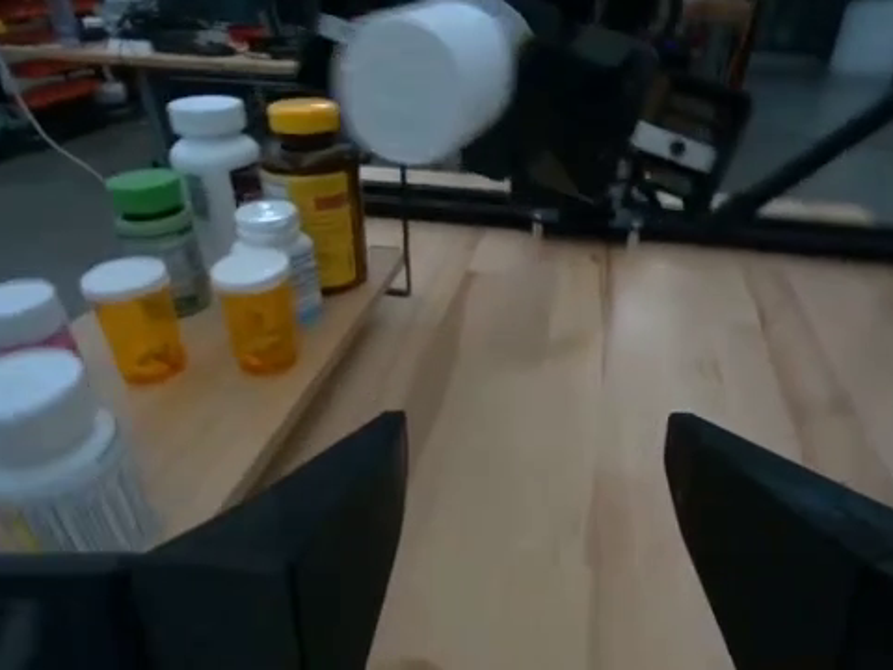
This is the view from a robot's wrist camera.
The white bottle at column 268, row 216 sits 33 cm from the gripper's fingertips.
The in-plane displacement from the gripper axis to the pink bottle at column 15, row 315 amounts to 24 cm left and 3 cm down.
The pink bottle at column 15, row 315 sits 30 cm from the gripper's fingertips.
